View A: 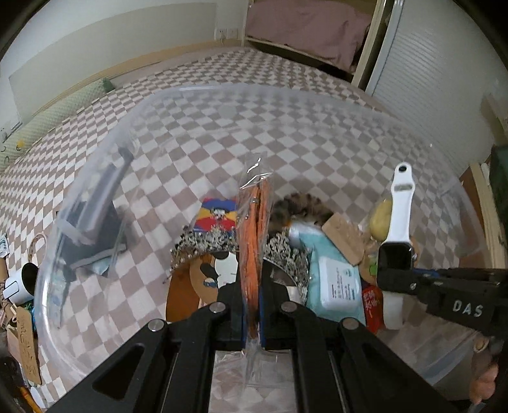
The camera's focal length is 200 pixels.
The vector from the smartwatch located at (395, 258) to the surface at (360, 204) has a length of 25 cm.
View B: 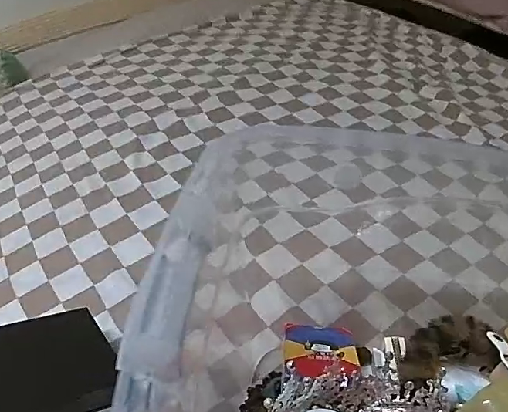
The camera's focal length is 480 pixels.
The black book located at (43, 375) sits 33 cm from the camera.
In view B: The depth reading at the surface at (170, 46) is 101 cm.
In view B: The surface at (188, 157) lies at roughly 66 cm from the camera.
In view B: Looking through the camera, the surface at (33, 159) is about 68 cm away.
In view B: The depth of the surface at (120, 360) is 18 cm.
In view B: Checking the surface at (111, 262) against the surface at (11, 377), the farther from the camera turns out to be the surface at (111, 262).
